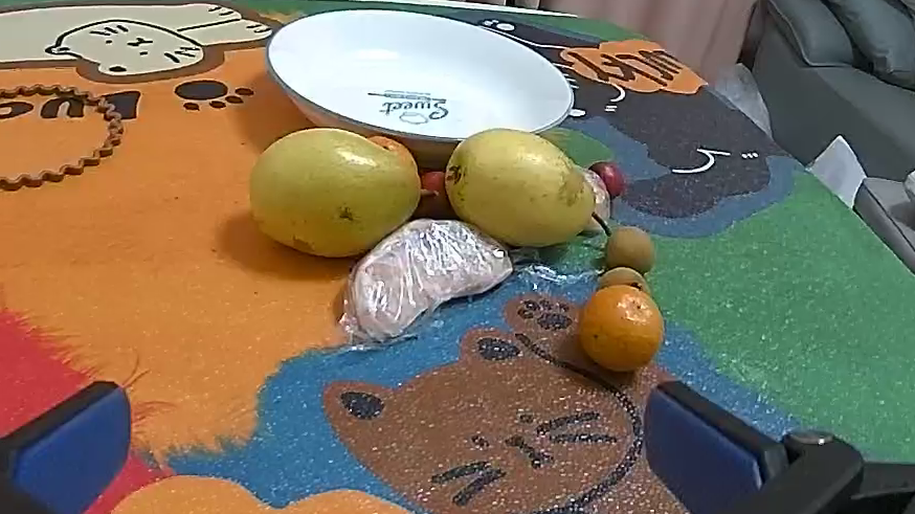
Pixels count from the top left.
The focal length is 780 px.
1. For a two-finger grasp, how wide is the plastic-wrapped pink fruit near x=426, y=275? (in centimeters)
4.2
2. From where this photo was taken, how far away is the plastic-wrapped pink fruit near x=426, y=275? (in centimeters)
36.7
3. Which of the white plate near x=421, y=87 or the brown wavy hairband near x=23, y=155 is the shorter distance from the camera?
brown wavy hairband
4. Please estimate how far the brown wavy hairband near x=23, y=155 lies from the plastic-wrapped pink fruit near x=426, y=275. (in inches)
10.0
